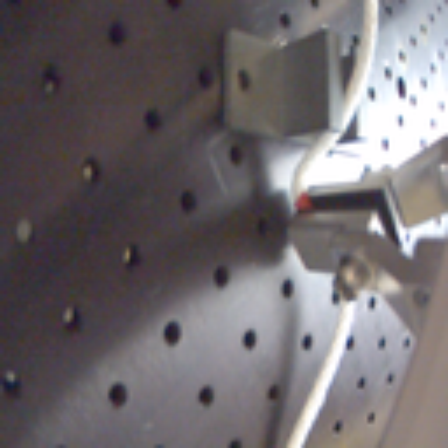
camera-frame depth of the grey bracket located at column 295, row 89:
13.8 cm
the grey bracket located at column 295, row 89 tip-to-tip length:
4.2 cm
